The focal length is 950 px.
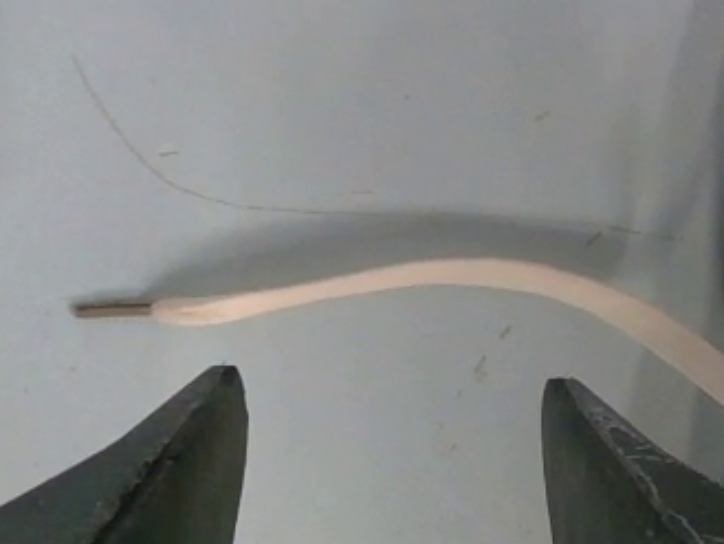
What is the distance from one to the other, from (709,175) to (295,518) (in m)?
0.149

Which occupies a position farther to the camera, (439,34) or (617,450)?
(439,34)

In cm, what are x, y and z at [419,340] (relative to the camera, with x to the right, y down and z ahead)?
(1.6, 1.8, 25.3)

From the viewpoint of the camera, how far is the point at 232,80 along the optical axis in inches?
8.91

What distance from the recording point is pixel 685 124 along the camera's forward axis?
0.843 ft

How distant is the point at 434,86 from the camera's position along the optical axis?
9.38 inches

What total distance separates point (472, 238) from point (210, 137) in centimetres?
7.3

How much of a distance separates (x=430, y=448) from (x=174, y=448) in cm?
15.9

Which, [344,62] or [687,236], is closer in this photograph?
[344,62]

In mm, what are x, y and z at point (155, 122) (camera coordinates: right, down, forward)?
(-48, -35, 224)

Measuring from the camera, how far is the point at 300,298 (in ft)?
0.794

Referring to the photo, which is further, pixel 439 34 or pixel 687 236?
pixel 687 236

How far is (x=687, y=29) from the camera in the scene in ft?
0.823

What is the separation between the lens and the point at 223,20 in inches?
8.77

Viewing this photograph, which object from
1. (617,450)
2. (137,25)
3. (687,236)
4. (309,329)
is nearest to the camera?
(617,450)

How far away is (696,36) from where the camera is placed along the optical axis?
0.826 ft

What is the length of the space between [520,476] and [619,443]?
166 millimetres

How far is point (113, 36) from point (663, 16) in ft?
0.461

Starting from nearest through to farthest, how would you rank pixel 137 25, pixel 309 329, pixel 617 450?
pixel 617 450, pixel 137 25, pixel 309 329

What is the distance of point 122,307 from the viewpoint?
0.232 m

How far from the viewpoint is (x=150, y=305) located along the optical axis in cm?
23.3

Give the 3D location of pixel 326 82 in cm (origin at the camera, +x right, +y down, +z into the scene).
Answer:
(-0.8, -4.6, 23.2)

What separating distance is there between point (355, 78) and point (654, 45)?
0.082 metres
